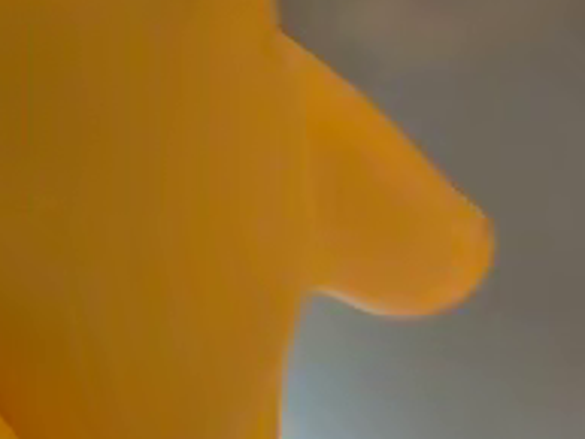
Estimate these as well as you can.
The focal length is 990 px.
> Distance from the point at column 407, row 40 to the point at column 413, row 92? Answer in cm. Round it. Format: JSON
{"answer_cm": 1}
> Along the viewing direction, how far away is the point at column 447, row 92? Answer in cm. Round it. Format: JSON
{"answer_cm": 23}
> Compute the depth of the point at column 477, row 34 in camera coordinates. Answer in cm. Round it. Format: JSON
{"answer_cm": 23}
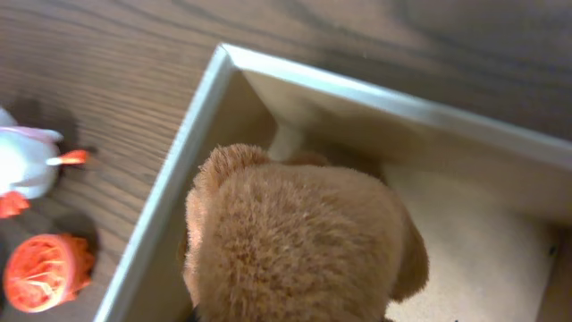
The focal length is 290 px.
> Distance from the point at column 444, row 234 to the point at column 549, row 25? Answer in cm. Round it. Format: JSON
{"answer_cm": 16}
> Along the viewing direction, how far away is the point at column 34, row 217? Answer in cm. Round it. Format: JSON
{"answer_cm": 24}
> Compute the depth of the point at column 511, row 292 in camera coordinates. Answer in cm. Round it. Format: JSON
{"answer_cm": 16}
